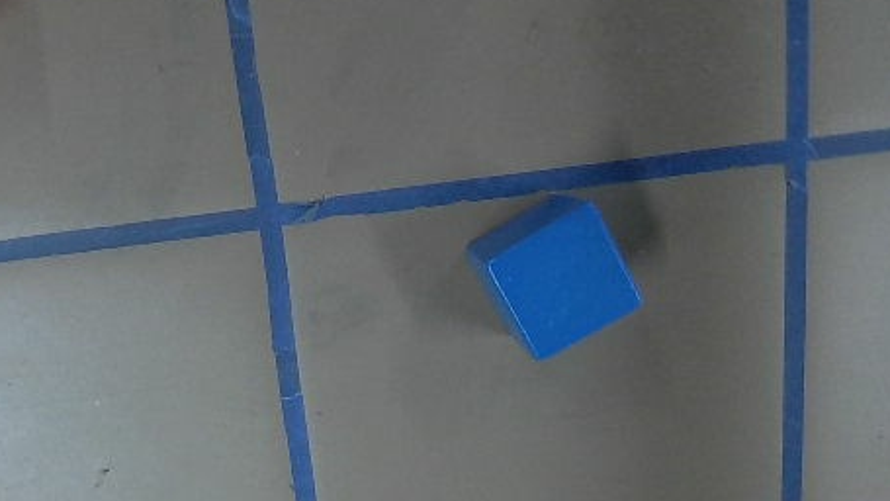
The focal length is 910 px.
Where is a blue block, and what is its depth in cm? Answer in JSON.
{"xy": [552, 271], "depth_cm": 36.4}
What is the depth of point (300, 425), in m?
0.432
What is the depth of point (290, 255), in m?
0.411
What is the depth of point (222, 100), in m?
0.394
